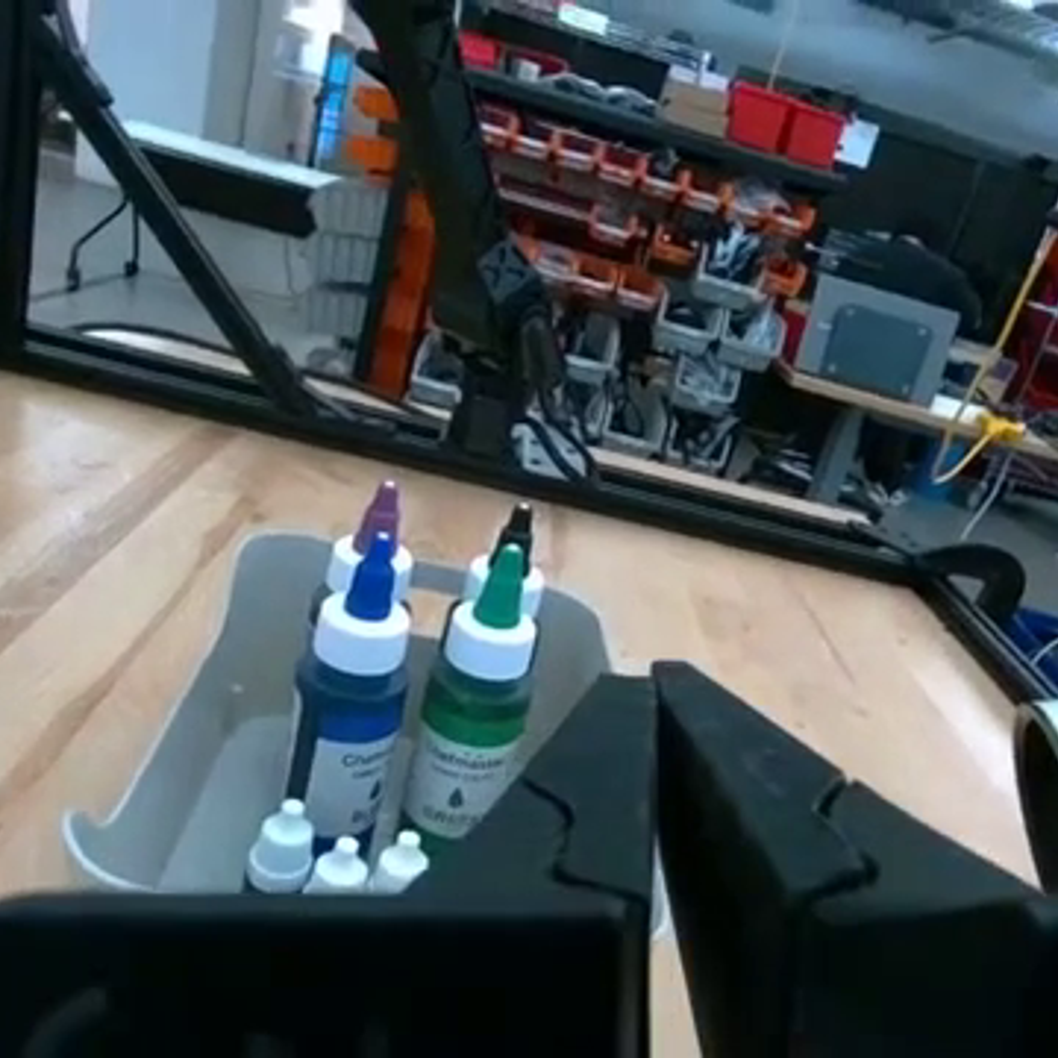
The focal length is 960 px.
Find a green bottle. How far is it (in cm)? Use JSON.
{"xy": [480, 706], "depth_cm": 29.6}
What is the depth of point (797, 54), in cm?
423.4
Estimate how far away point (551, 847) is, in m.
0.065
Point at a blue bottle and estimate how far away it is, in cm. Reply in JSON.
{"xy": [354, 700], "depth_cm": 28.3}
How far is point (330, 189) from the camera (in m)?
2.601
